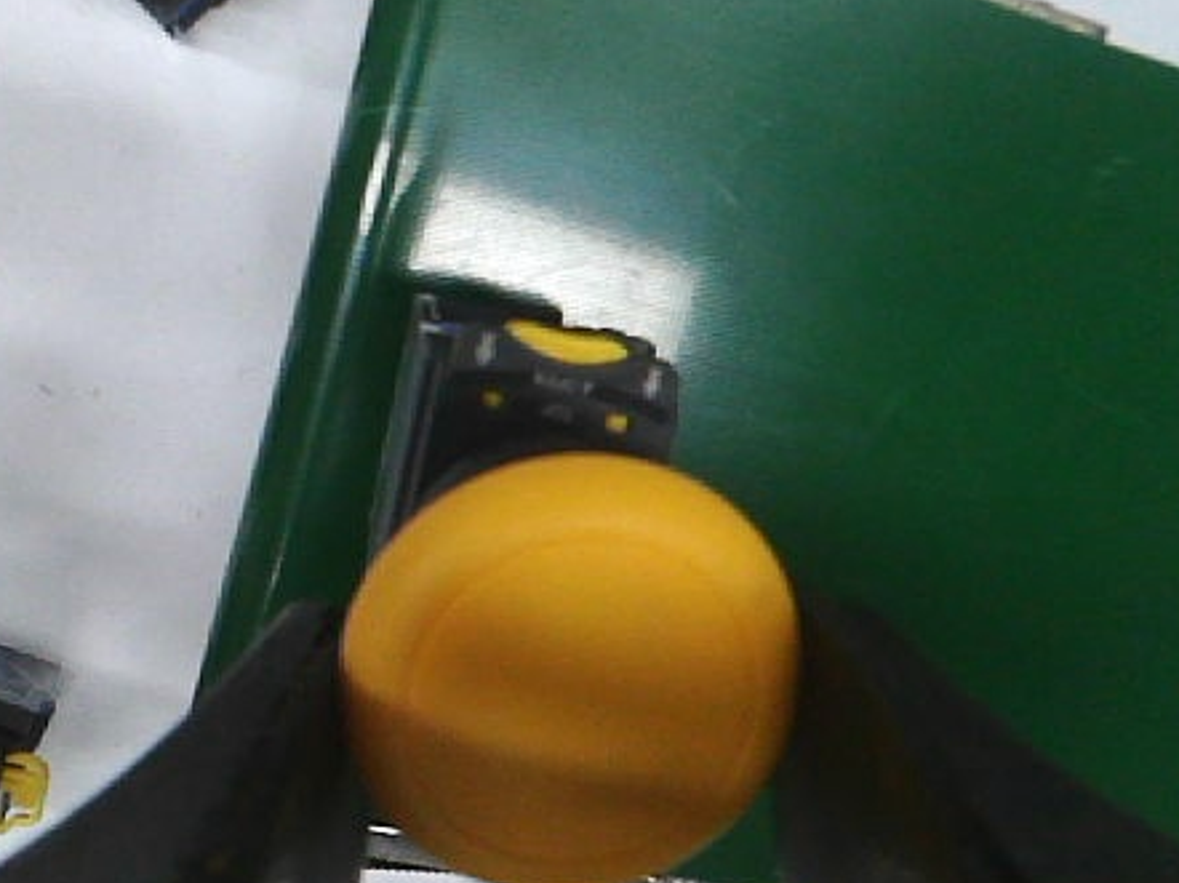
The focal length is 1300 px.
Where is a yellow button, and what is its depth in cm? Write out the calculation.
Location: (572, 641)
Opposite edges: (345, 670), (796, 670)
Apparent span = 796 − 345 = 451 px
Actual span ≈ 4.0 cm
Depth = focal length × actual span ÷ apparent span = 1300 × 4.0 ÷ 451 = 11.5 cm
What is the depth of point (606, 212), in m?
0.20
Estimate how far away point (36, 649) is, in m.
0.26
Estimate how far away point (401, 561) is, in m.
0.11
